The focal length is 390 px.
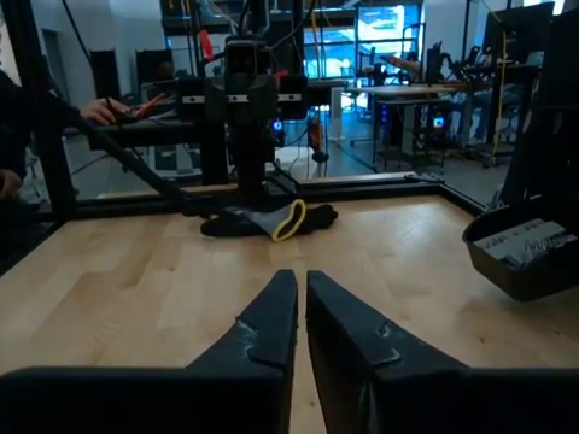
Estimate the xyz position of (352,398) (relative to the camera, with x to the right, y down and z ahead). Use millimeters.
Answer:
(11, 33, 71)

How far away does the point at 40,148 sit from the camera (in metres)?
0.672

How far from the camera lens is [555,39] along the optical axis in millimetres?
389

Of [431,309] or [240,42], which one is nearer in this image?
[431,309]

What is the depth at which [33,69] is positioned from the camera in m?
0.634

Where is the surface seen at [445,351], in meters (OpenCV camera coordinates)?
(0.137, 0.119, 0.355)

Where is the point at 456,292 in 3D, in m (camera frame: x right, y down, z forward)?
(0.184, 0.084, 0.447)

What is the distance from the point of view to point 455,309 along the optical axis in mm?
414

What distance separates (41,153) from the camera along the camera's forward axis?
2.212 feet

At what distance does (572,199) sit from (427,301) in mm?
210

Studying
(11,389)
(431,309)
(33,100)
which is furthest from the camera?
(33,100)

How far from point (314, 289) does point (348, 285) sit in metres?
0.383

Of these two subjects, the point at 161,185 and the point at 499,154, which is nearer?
the point at 161,185

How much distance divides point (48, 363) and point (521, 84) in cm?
450.4

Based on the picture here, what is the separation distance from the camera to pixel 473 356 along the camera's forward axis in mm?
348

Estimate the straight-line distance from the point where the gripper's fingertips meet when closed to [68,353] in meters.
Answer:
0.346

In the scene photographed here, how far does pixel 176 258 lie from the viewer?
547 mm

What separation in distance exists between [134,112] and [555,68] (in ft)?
3.314

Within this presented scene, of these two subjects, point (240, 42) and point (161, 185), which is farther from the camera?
point (161, 185)

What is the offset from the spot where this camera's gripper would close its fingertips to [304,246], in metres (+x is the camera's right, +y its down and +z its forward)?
(0.018, 0.024, 0.464)

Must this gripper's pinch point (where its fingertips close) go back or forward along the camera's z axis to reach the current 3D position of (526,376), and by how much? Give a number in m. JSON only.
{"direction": "back", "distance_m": 0.073}

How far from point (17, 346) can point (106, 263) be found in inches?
7.26

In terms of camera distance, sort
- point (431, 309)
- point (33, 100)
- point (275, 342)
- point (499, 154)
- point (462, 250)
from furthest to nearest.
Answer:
1. point (499, 154)
2. point (33, 100)
3. point (462, 250)
4. point (431, 309)
5. point (275, 342)

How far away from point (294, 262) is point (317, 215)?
0.138 metres

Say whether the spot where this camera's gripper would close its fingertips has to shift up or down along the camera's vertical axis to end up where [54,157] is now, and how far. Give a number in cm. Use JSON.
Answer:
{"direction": "up", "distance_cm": 12.8}

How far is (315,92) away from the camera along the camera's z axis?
1098 mm

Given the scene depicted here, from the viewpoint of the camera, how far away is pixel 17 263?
545 millimetres
